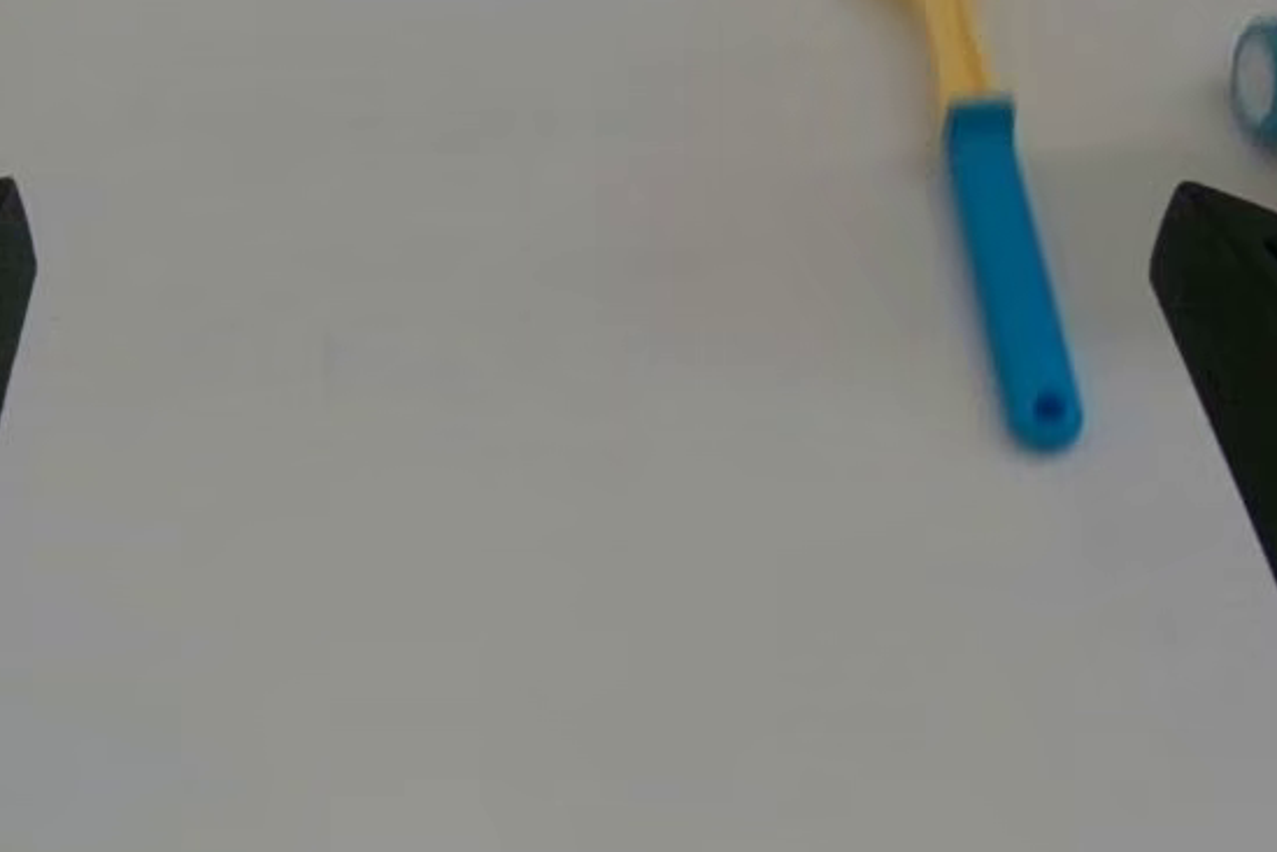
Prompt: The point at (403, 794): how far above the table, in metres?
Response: 0.000 m

